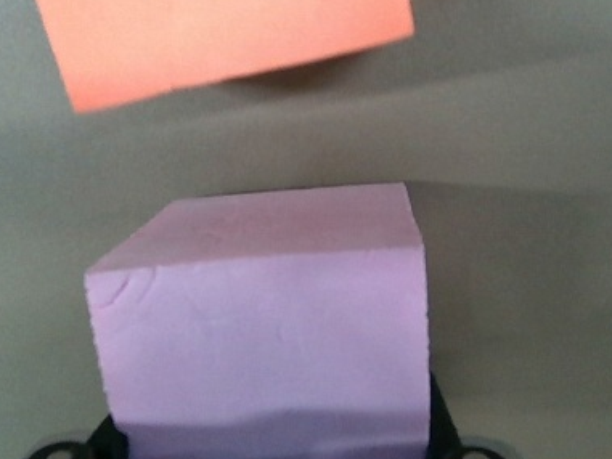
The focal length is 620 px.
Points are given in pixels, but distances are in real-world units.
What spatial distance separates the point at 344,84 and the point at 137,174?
0.204 ft

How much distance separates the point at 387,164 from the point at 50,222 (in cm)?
9.8

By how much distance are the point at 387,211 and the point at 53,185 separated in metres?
0.098

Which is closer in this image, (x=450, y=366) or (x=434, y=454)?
(x=434, y=454)

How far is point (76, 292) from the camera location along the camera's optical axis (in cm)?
18.9

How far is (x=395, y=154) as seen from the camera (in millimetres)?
158

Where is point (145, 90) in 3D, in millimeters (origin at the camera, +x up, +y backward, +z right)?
(24, -105, -27)

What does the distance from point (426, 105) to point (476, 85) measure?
0.013m

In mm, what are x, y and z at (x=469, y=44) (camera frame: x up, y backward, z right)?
(45, -147, 40)

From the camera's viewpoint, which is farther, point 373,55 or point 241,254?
point 373,55

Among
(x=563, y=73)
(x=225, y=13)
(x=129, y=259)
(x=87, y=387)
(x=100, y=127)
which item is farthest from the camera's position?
(x=87, y=387)

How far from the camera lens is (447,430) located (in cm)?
12.9

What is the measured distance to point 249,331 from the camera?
0.116 m

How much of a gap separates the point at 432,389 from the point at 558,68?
8.3 centimetres

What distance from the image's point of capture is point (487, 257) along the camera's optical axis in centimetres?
16.5

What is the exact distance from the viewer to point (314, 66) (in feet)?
0.502

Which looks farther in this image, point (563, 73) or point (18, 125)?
point (18, 125)

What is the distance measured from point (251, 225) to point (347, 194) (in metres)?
0.029

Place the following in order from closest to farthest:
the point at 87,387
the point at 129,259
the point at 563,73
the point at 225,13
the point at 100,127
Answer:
the point at 225,13
the point at 129,259
the point at 563,73
the point at 100,127
the point at 87,387

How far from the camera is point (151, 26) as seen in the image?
9.9 centimetres

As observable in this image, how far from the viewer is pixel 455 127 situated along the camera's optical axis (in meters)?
0.154

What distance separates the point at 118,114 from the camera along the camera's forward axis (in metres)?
0.166

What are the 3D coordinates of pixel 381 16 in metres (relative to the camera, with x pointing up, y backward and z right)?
(0.033, -0.095, 0.012)
